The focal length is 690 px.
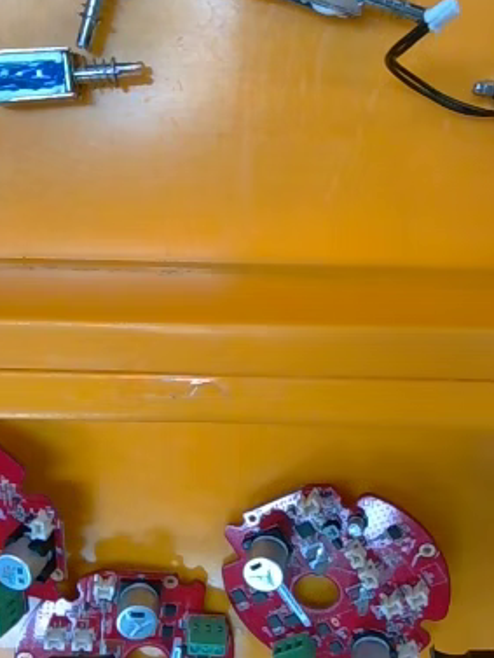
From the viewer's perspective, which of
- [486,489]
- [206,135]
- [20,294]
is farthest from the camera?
[486,489]

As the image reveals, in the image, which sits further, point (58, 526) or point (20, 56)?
point (58, 526)

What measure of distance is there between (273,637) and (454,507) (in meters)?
0.096

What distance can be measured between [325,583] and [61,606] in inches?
4.24

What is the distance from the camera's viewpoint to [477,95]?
0.229 meters

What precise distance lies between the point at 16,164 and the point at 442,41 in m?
0.151

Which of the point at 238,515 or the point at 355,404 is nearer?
the point at 355,404

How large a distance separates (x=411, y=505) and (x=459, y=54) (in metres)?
0.167

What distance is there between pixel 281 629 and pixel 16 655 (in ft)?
0.364

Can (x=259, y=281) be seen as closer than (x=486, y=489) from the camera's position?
Yes

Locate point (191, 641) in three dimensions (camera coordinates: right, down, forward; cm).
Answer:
(-2.2, 12.6, 27.4)

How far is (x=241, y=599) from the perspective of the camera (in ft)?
0.927

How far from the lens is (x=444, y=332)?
0.611ft

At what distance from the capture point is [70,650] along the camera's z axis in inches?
10.97

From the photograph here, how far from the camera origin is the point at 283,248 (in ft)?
0.811

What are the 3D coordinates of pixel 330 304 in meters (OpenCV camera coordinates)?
(0.025, -0.007, 0.207)

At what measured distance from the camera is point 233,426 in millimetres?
265

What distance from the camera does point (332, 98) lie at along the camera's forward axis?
0.233 m

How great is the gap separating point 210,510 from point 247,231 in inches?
4.44

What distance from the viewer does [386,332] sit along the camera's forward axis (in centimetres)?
18.7

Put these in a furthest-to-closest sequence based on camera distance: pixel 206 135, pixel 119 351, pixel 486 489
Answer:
pixel 486 489 > pixel 206 135 > pixel 119 351

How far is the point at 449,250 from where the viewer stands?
0.799 feet

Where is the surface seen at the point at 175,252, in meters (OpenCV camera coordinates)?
(-0.026, -0.027, 0.250)
